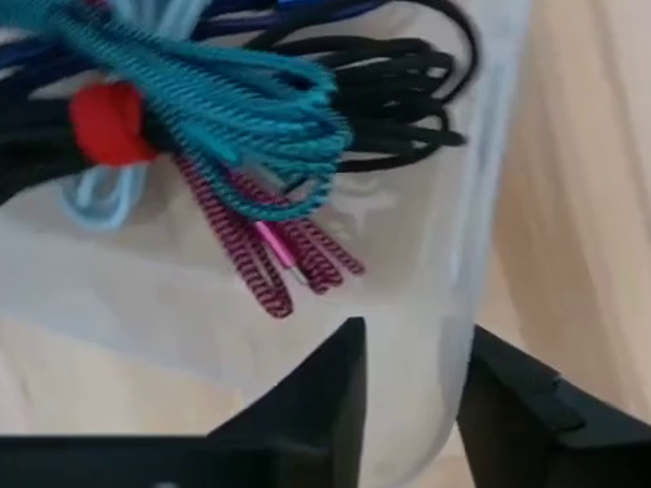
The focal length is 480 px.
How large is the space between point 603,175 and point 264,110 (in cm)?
11.3

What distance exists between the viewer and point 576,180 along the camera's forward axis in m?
0.154

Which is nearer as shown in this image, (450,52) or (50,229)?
(450,52)

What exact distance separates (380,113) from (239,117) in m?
0.042

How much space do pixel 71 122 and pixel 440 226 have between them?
116 millimetres

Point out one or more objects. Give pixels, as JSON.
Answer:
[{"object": "clear bin", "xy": [488, 163]}]

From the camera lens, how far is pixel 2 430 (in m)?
0.211

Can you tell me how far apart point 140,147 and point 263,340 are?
0.274 feet

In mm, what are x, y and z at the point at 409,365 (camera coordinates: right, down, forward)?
(31, 45, 173)

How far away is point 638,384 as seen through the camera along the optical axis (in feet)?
0.510

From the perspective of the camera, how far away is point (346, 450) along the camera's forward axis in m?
0.067

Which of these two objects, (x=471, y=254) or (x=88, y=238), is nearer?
(x=471, y=254)

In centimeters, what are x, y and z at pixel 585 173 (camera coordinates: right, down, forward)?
(8.8, -2.4, 15.3)

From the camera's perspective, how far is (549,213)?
0.157 m

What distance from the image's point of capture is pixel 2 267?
8.02 inches

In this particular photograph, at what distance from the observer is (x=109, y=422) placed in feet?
0.656

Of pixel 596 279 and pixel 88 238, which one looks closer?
pixel 596 279

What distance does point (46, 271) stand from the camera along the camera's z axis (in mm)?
200
